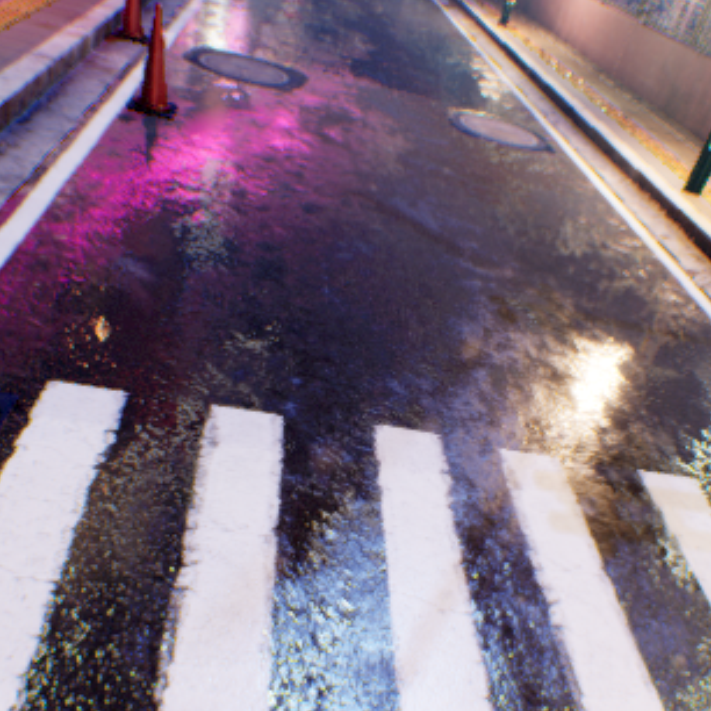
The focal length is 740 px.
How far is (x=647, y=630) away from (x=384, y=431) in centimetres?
151

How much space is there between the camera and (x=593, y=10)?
16.6 meters

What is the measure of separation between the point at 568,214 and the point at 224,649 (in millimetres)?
6221

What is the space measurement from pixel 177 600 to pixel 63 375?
55.9 inches

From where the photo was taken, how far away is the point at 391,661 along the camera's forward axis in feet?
8.22

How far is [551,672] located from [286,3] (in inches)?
558

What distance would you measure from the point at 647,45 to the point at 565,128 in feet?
13.7

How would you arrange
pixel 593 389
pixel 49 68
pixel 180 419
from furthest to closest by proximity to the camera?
pixel 49 68
pixel 593 389
pixel 180 419

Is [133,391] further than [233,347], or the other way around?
[233,347]

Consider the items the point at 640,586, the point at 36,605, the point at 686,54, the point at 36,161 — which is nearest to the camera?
the point at 36,605

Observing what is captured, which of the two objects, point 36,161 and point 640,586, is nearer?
point 640,586

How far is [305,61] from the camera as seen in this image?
1063cm

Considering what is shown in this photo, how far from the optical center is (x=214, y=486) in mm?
3080

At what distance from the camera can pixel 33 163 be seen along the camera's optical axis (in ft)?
18.0

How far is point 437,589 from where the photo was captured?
9.34 feet

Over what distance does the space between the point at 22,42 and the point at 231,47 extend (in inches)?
138

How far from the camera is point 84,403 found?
336 centimetres

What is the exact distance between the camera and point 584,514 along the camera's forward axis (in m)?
3.46

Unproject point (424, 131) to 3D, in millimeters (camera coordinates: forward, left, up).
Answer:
(8993, -820, 2544)

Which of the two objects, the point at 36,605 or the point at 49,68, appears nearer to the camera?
the point at 36,605

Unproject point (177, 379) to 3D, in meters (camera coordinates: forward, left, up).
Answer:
(3.67, 0.86, -0.14)

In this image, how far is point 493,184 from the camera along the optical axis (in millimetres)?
7828

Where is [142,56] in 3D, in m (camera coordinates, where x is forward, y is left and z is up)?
(8.73, 2.31, 3.21)
